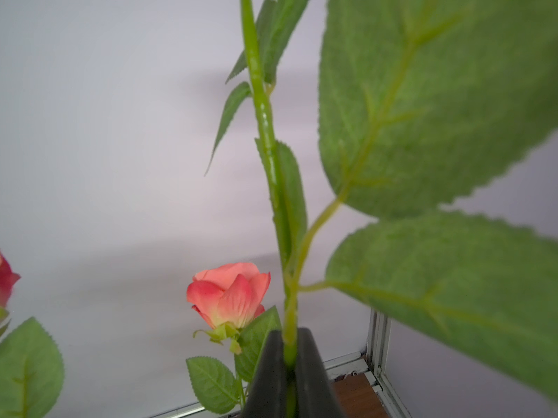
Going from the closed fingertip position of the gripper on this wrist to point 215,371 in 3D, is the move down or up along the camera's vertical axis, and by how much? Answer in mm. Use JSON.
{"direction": "down", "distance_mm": 69}

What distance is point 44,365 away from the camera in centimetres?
12.7

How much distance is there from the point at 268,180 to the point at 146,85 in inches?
10.54

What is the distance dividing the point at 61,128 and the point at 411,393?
646 millimetres

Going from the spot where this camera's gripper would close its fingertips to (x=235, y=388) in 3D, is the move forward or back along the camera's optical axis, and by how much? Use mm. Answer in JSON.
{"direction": "forward", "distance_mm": 89}

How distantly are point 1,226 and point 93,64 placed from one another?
0.21 m

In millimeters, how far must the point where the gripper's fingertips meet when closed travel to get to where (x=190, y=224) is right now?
265

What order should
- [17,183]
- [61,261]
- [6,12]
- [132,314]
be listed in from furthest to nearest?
[132,314] → [61,261] → [17,183] → [6,12]

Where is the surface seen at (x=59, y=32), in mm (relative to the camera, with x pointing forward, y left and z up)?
(235, 221, 166)

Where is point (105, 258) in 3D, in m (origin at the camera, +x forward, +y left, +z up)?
(0.315, 0.235, -0.063)

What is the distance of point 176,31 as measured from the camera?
10.14 inches

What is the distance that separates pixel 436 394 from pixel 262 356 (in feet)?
1.50

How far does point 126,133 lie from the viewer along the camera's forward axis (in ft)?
0.91

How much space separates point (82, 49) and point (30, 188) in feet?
0.52

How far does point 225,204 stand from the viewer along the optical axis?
331 mm

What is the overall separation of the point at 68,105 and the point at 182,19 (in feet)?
0.50

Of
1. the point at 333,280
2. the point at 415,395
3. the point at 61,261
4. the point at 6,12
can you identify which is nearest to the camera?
the point at 333,280

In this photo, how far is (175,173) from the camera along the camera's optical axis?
30.3 centimetres

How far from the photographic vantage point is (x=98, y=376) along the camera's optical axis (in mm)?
369

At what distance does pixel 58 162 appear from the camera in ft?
0.88

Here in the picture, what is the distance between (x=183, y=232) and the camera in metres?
0.33

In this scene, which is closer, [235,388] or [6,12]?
[235,388]

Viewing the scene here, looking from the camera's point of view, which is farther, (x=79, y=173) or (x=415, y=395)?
(x=415, y=395)

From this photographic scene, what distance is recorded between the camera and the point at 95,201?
0.954 feet

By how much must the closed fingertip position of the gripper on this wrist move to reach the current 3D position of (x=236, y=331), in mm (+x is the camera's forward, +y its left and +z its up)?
(96, 34, -42)

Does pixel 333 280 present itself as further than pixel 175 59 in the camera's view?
No

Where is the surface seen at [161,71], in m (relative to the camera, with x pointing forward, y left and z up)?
(0.265, 0.133, 0.146)
